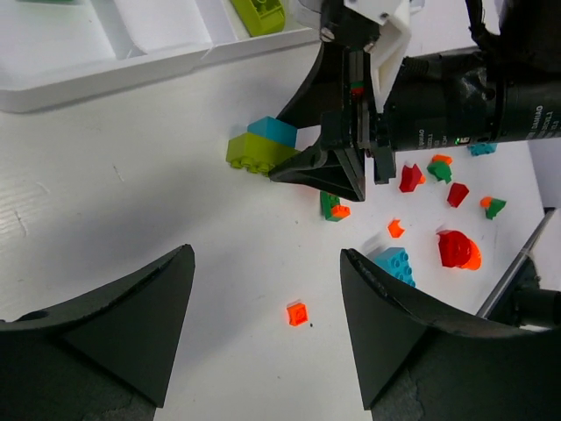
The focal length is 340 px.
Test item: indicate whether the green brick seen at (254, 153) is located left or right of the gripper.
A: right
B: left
B
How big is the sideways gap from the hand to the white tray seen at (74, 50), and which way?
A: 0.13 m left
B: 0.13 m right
A
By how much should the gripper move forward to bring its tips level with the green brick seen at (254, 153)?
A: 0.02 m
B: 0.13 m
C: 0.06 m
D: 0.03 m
B
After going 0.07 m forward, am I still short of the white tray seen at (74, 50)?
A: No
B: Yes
B
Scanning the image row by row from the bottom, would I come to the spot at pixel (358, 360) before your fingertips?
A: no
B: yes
B
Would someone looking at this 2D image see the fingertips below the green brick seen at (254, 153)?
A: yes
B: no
A
